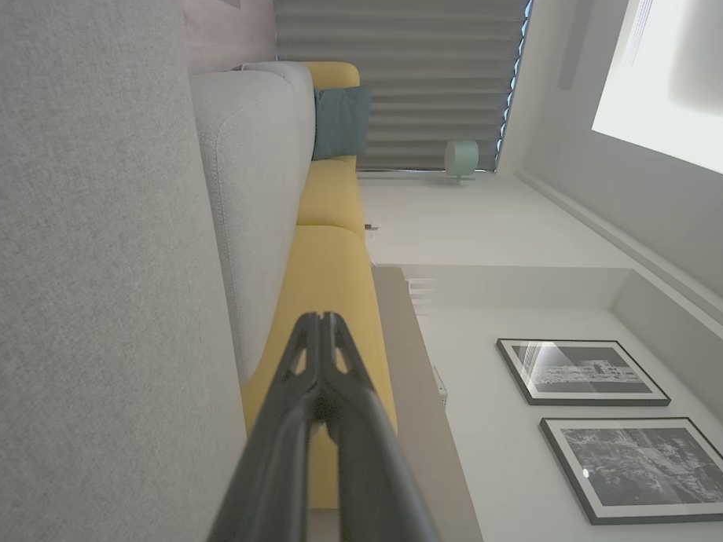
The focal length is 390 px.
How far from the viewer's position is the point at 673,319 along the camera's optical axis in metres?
2.036

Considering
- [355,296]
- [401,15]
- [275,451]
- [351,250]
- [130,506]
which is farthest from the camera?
[401,15]

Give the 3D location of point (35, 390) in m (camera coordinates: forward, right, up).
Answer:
(0.149, -0.144, -0.053)

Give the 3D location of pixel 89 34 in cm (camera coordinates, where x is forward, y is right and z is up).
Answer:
(19.2, -14.5, 12.8)

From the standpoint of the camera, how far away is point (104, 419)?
0.641 ft

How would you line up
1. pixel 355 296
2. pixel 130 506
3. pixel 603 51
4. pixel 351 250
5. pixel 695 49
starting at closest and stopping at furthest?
pixel 130 506 → pixel 355 296 → pixel 351 250 → pixel 695 49 → pixel 603 51

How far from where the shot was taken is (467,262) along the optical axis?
2.242 m

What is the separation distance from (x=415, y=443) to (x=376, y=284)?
959 mm

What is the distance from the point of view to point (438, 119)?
368.9cm

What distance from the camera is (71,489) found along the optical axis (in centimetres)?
16.9

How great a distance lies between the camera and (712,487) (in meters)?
1.437

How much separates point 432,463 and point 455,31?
347.0cm

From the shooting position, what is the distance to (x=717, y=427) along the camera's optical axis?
1699mm

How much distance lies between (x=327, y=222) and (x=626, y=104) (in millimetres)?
2180

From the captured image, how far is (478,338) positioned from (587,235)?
1206 mm

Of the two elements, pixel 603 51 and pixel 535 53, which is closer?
pixel 603 51

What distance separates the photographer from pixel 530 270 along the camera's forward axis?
2274 mm

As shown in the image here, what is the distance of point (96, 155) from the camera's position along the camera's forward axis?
0.195 meters

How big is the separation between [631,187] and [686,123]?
1.610ft

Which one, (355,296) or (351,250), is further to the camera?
(351,250)

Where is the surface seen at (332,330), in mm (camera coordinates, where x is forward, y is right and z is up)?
(95, -7, -15)

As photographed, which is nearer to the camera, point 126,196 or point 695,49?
point 126,196

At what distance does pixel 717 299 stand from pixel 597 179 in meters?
1.245
